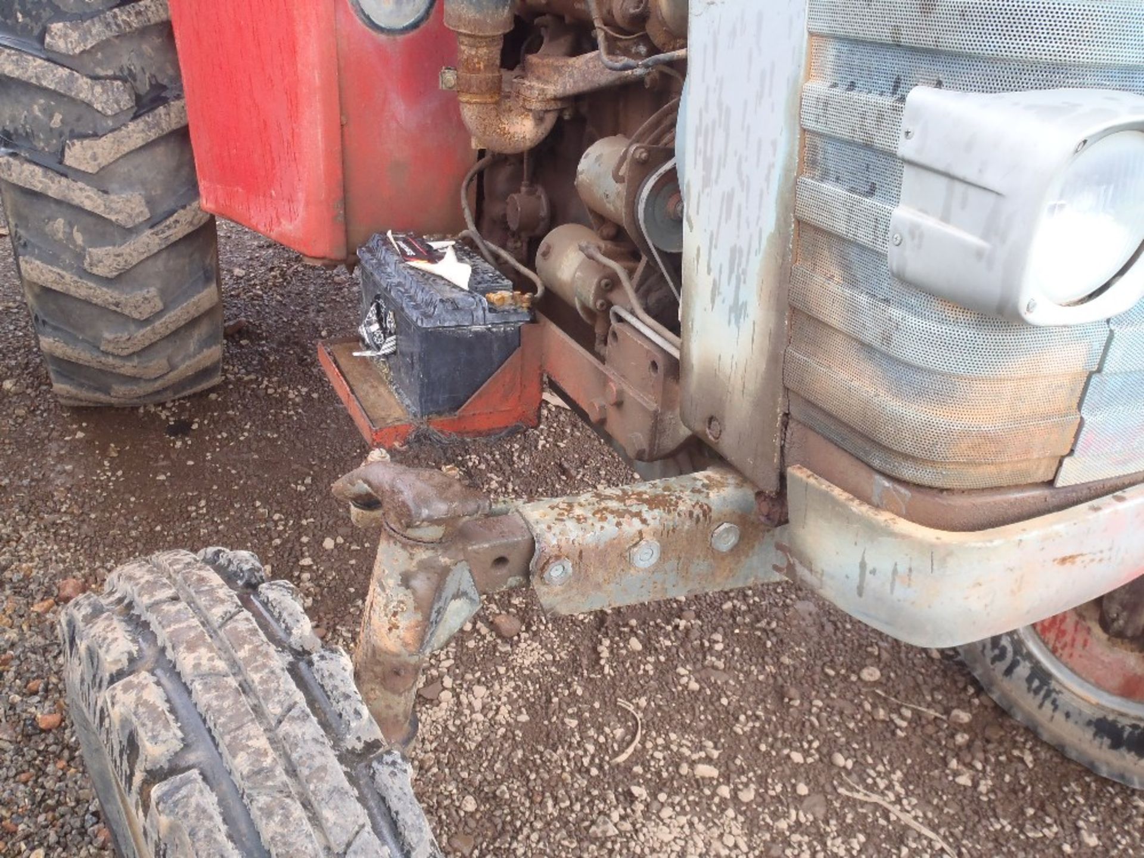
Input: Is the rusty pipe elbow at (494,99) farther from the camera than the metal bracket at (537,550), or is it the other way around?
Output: The more distant is the rusty pipe elbow.
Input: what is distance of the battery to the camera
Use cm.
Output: Maybe 252cm.
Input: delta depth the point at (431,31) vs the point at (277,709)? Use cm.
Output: 72cm behind.
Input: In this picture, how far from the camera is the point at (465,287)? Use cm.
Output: Its depth is about 260cm.
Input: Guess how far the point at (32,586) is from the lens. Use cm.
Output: That's 297cm.
